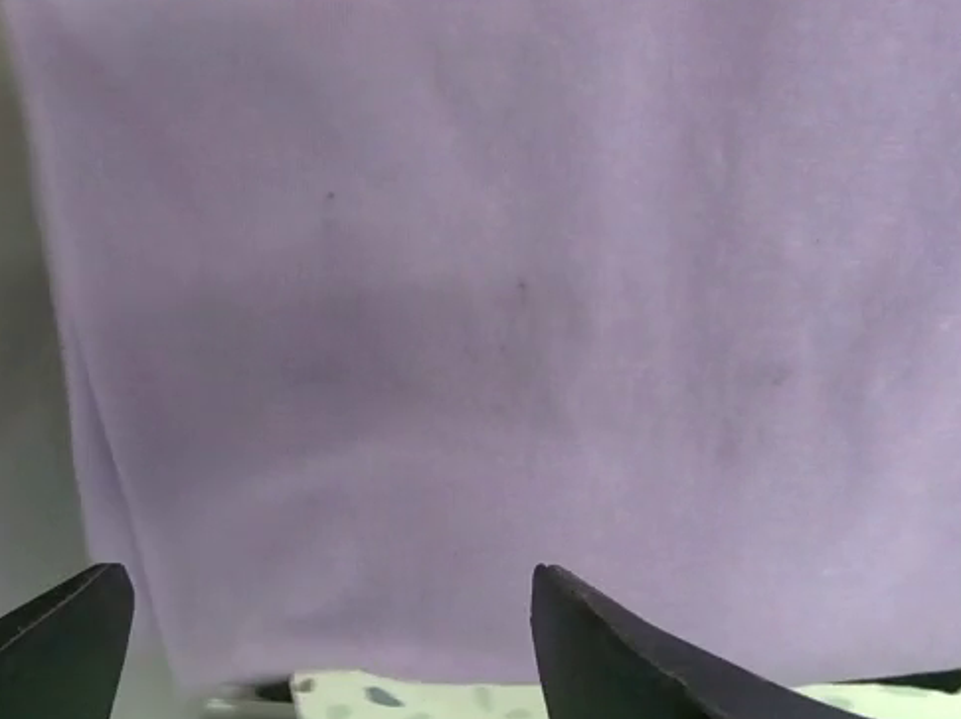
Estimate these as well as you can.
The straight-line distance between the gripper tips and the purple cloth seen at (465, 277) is 0.088 m.
